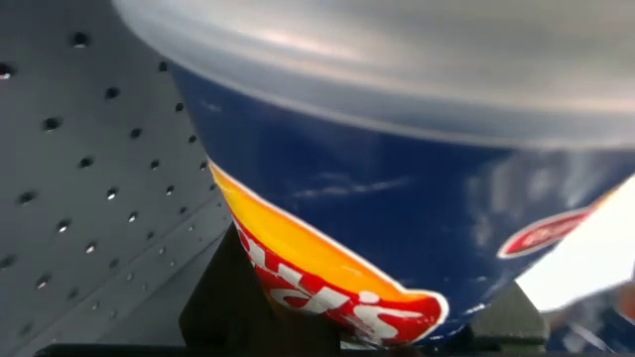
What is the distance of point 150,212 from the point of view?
0.190m

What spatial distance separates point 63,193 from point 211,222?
118 millimetres

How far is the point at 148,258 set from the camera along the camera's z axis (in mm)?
214

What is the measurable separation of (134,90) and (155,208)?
0.256ft

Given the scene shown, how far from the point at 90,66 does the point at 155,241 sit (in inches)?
4.85

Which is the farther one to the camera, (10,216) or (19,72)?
(10,216)

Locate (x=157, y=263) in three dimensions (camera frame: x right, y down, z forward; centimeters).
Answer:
(-11.2, 5.7, 22.6)

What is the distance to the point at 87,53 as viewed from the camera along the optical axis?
11.7 cm

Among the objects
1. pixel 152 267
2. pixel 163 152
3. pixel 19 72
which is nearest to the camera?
pixel 19 72

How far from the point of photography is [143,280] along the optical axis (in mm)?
223

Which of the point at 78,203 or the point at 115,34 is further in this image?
the point at 78,203

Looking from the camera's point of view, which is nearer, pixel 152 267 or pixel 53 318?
pixel 53 318

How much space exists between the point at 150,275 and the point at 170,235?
0.119 ft

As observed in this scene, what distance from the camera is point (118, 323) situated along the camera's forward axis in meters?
0.230

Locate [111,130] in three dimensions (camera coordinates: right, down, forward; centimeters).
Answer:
(-9.0, -2.3, 14.1)

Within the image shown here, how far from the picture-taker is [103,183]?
15.3 cm

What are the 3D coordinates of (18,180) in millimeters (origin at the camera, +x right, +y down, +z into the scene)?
(-115, 0, 123)

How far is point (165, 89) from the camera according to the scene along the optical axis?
0.494ft

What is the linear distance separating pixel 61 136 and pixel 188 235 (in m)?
0.123

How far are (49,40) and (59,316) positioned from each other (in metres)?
0.155

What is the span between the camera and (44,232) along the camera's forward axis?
5.66 inches

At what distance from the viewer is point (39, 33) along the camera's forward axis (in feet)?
0.338

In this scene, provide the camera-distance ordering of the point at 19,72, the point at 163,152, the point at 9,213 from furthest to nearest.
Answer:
1. the point at 163,152
2. the point at 9,213
3. the point at 19,72
